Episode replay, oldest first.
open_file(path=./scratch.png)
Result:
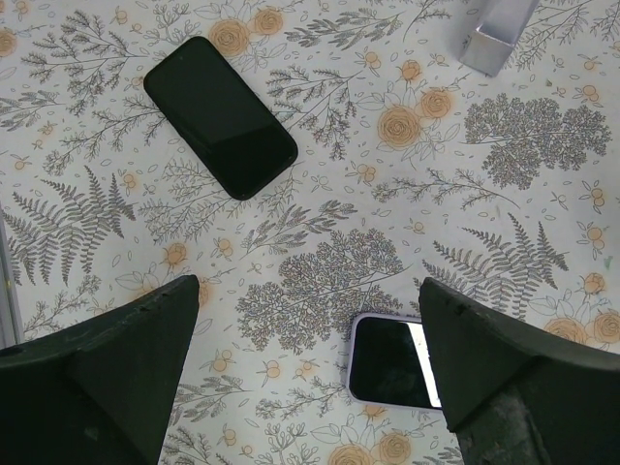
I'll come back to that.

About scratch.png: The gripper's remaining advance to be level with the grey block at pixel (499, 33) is 24.0 cm.
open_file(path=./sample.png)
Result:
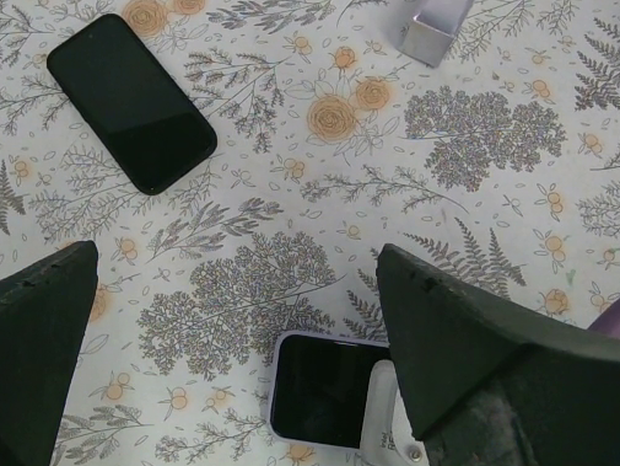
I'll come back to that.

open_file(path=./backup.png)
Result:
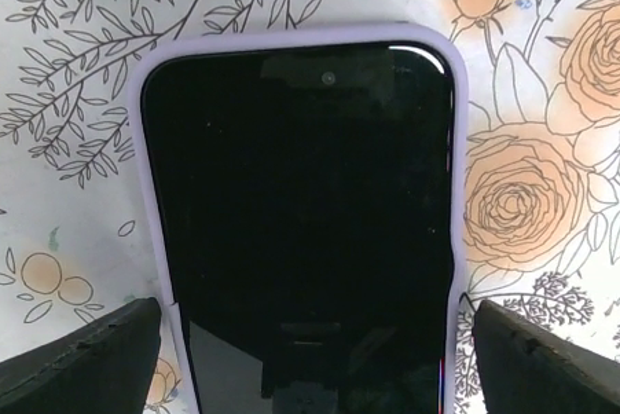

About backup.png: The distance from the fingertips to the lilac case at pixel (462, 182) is 5.3 cm.
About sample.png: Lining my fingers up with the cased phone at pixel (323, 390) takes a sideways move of 6.1 cm right.
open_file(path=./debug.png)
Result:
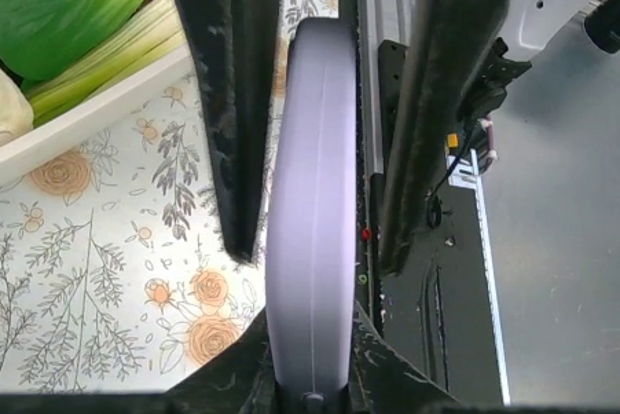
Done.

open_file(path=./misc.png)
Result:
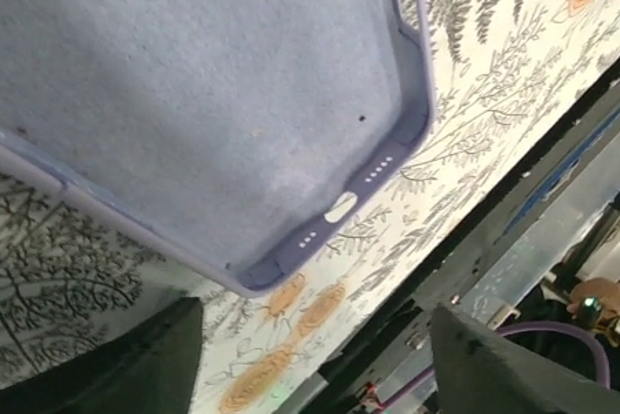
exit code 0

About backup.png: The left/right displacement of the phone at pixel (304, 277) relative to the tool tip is 0.2 cm left.
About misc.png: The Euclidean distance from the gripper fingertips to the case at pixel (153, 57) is 8.2 cm.
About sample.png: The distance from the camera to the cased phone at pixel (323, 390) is 33.8 cm.
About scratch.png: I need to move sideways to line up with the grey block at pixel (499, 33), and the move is 15.3 cm right.
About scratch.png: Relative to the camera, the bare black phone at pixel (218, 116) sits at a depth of 34.1 cm.
